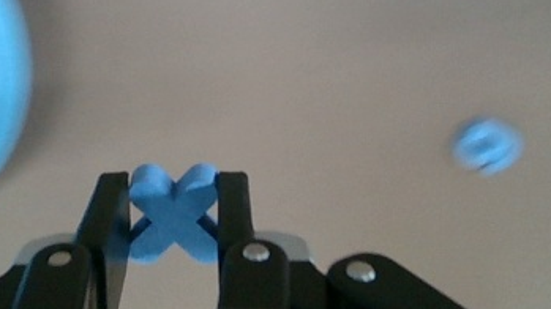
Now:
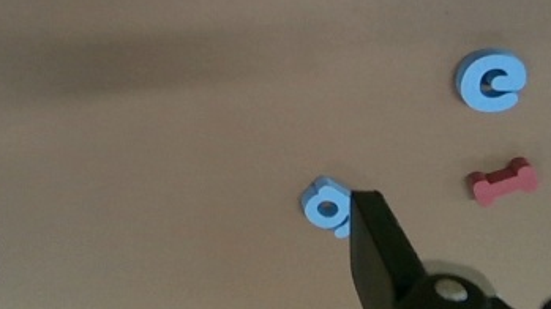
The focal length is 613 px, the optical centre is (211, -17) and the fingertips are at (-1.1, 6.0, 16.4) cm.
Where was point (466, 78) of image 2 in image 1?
out of view
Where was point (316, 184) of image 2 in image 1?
[468, 124]
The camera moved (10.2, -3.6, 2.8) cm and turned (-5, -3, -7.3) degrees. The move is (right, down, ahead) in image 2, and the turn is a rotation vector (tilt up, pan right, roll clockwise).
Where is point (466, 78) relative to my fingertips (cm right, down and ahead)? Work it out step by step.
In image 1: out of view, so can't triangulate
Depth ≈ 29.4 cm
Right of the camera = (x − centre x) × depth ÷ focal length = (466 − 211) × 29.4 ÷ 613 = 12.2 cm
Down from the camera = (y − centre y) × depth ÷ focal length = (78 − (-17)) × 29.4 ÷ 613 = 4.6 cm
From the fingertips = (right, down, depth) − fingertips = (12.2, 4.6, 29.4) − (-1.1, 6.0, 16.4) = (13.3, -1.4, 13.0) cm
Between the fingers? no
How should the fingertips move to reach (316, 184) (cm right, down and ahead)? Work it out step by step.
In image 1: (468, 124)
Lens distortion: small
With the camera's turn undone = (468, 124) rotated by (5, 3, 7.3) degrees = (484, 105)
Shift in x = 484 − 316 = 168 px
Pixels from centre = 484 − 211 = 273 px
Depth = (focal length × move right − pixels from centre × move ahead) ÷ shift = (613 × 10.2 − 273 × 2.8) ÷ 168 = (6252.6 − 764.4) ÷ 168 = 5488.2 ÷ 168 = 32.7 cm
Right of the camera = (x − centre x) × depth ÷ focal length = (316 − 211) × 32.7 ÷ 613 = 5.6 cm
Down from the camera = (y − centre y) × depth ÷ focal length = (184 − (-17)) × 32.7 ÷ 613 = 10.7 cm
From the fingertips = (right, down, depth) − fingertips = (5.6, 10.7, 32.7) − (-1.1, 6.0, 16.4) = (6.7, 4.7, 16.3) cm
Between the fingers? no
